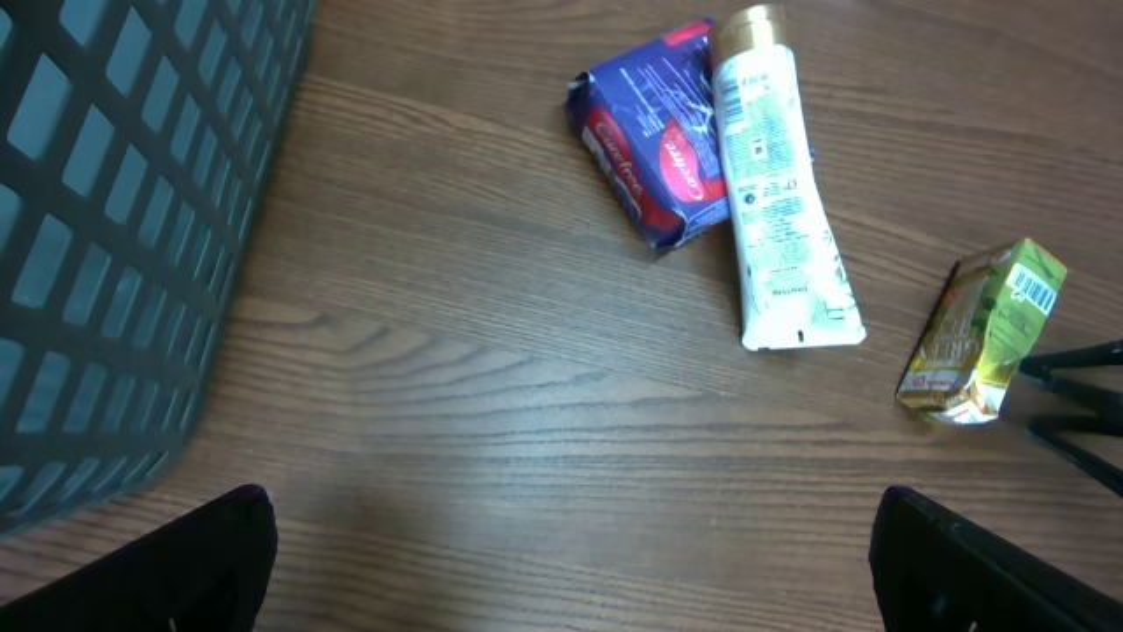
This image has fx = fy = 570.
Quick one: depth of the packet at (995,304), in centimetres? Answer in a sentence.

The packet at (995,304) is at a depth of 37.6 centimetres.

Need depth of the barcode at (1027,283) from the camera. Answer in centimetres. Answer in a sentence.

The depth of the barcode at (1027,283) is 38.3 centimetres.

